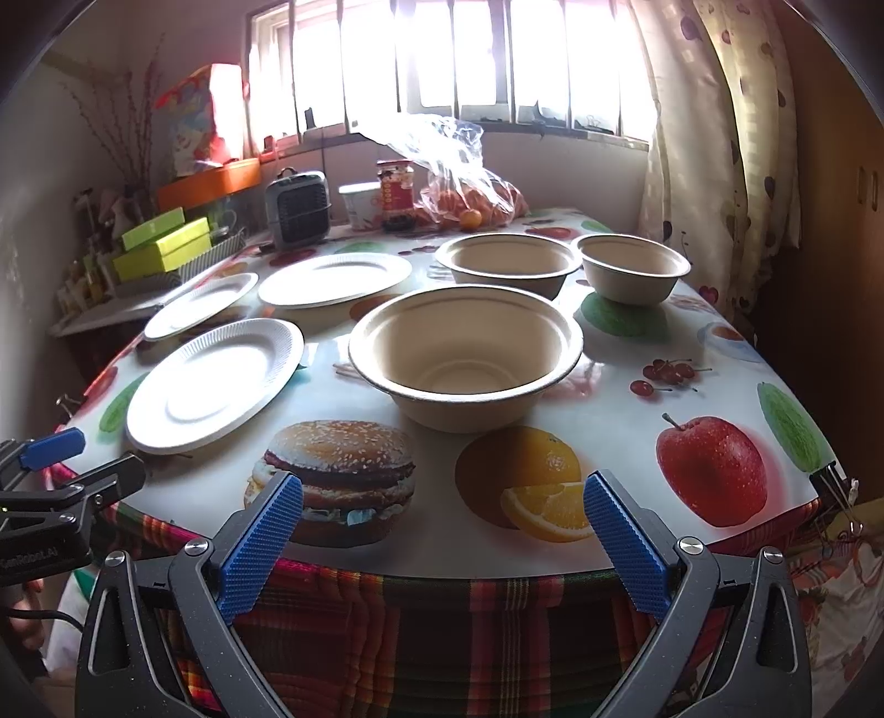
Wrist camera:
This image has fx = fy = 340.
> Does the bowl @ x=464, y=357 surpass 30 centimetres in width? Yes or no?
no
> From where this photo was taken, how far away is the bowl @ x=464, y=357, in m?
around 0.241 metres
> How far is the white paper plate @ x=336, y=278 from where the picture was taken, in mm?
around 388 millimetres
